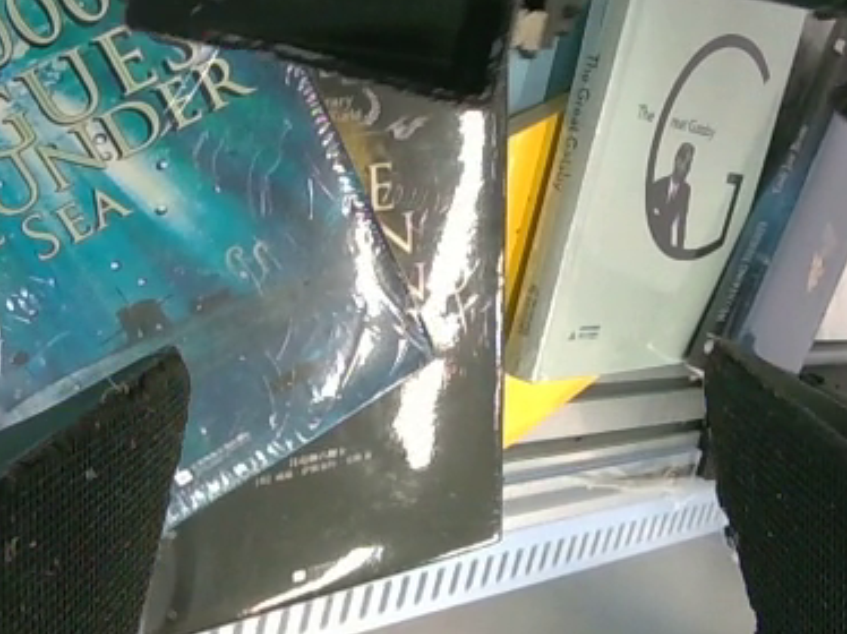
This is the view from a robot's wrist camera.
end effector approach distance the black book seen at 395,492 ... 6.3 cm.
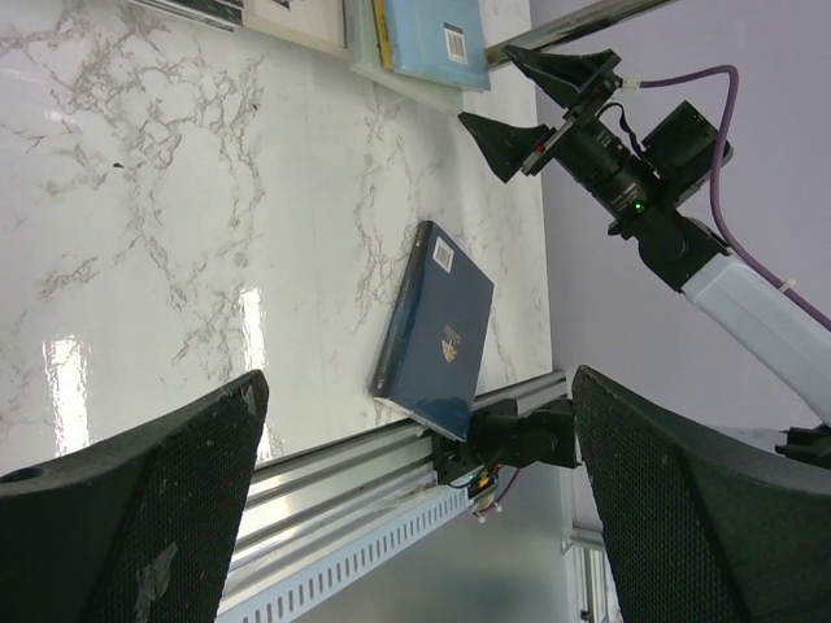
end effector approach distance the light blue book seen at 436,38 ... 39.2 cm.
